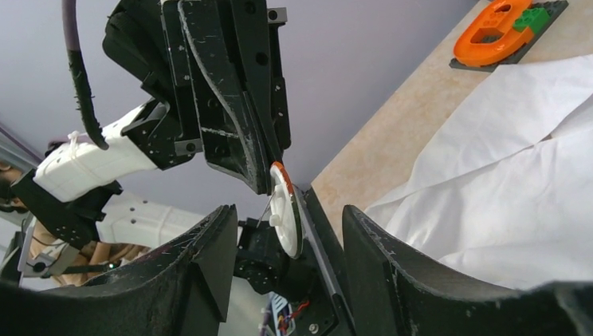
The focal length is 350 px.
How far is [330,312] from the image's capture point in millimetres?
484

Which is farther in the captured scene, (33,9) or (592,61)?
(33,9)

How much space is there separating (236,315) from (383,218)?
15.00 inches

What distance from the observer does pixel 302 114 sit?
76.5cm

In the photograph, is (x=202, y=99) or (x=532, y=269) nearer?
(x=202, y=99)

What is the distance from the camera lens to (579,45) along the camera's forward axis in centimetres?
43.3

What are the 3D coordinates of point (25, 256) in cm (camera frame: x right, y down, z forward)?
(-48.2, 15.7, 60.6)

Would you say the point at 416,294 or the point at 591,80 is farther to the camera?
the point at 591,80

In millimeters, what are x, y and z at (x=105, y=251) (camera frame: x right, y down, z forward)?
(-721, 316, 1295)

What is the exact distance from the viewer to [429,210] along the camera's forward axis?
1.402 feet

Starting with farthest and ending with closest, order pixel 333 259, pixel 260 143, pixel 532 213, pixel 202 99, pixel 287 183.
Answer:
pixel 333 259, pixel 532 213, pixel 202 99, pixel 260 143, pixel 287 183

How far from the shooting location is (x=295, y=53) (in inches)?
27.92

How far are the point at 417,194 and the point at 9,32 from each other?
0.735 m

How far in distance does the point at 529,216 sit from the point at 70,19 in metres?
0.423

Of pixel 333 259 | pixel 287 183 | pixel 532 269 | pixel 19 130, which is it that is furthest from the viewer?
pixel 19 130

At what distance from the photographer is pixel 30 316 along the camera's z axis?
0.038 m

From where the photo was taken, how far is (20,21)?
0.596m

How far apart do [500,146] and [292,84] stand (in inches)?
17.10

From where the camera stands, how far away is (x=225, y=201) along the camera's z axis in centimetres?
81.8

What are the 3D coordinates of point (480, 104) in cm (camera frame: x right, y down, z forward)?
(25.8, -9.0, 47.9)

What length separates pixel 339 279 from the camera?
0.532 metres

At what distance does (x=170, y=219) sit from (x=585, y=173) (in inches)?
18.96

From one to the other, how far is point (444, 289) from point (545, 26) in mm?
585
